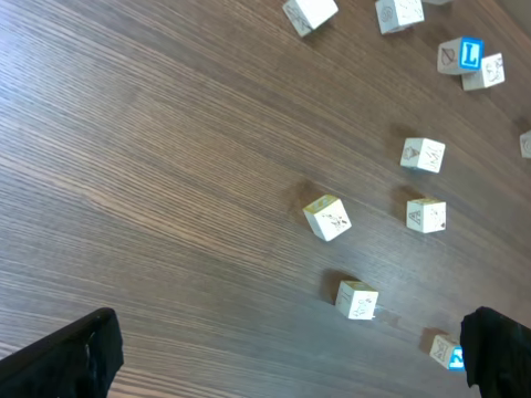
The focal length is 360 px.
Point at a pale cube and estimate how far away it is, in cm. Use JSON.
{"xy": [423, 153], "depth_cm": 36.1}
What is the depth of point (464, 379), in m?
0.480
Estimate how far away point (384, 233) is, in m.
0.393
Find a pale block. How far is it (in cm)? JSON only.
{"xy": [459, 60], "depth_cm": 36.1}
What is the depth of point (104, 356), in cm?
8.7
